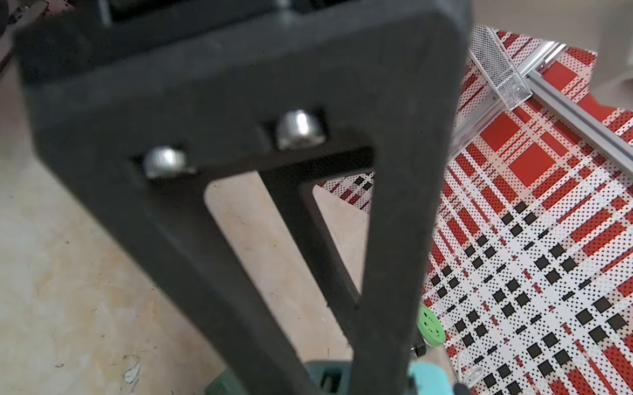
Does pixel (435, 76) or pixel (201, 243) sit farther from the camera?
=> pixel (201, 243)
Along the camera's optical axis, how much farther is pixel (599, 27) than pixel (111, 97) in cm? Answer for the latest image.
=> 2.2
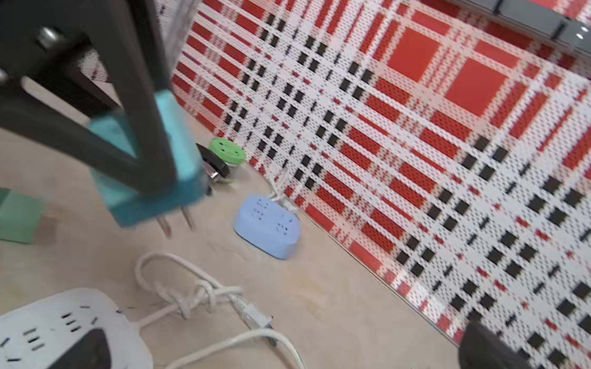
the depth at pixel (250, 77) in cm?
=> 79.0
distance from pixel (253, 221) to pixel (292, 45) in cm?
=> 39.6
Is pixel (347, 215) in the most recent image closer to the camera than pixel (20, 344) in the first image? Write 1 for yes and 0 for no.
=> 0
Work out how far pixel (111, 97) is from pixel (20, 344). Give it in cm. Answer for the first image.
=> 29.1
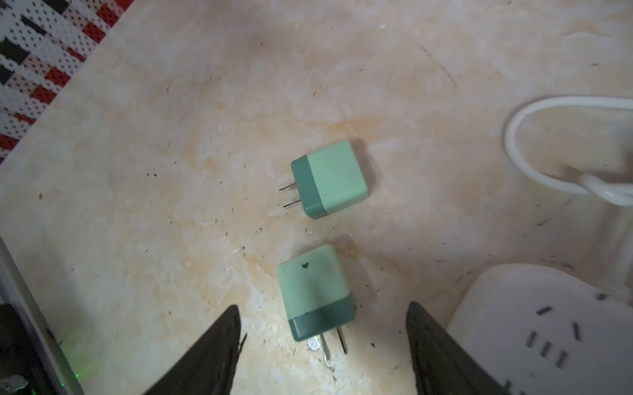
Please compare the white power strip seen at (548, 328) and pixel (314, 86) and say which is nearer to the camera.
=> white power strip seen at (548, 328)
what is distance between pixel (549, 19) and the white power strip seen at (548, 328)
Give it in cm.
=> 20.8
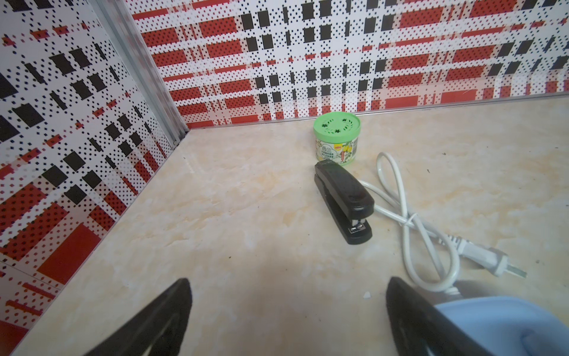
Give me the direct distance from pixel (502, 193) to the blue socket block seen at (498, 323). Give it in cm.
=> 16.7
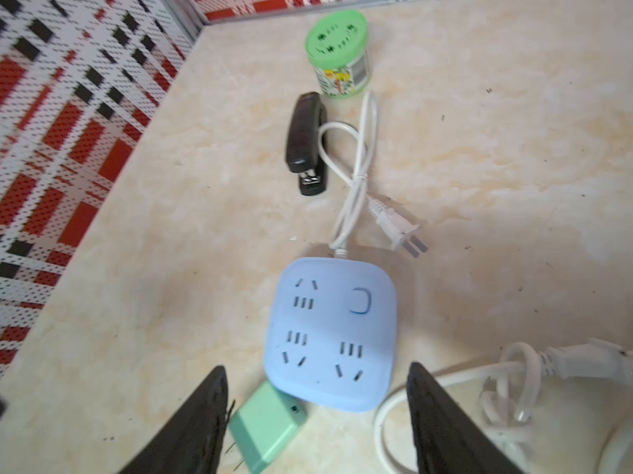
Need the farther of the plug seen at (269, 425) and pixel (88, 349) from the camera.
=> pixel (88, 349)
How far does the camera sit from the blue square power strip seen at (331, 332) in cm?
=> 19.9
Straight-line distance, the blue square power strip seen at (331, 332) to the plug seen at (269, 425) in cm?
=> 7.8
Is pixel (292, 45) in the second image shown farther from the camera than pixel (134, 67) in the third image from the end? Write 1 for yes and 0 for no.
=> 1
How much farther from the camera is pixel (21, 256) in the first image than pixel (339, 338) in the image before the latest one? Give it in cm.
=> 14.7
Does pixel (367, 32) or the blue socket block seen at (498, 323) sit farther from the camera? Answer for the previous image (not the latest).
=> pixel (367, 32)
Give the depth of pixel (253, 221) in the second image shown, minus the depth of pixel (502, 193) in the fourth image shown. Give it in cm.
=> 27.9
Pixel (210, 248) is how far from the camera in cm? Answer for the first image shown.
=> 6.9
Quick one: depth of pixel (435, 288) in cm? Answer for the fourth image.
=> 16.0
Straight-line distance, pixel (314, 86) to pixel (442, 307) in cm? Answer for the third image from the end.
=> 19.1
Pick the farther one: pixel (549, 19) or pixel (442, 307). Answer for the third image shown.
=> pixel (549, 19)
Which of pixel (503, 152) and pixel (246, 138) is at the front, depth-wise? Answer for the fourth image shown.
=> pixel (503, 152)
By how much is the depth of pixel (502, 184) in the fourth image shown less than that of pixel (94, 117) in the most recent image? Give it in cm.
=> 17.5
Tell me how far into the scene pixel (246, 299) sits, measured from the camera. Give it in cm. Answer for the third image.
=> 17.1
